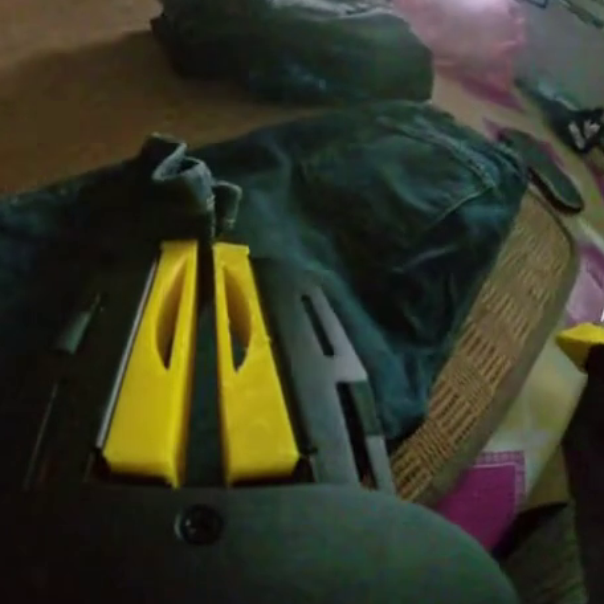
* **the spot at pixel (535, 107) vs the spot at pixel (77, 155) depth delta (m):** 0.432
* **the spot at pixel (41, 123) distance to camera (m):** 0.300
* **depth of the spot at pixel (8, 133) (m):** 0.280
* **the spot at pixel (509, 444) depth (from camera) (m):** 0.263
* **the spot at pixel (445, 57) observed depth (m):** 0.716
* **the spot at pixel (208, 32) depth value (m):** 0.361
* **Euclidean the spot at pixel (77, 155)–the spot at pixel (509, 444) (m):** 0.447
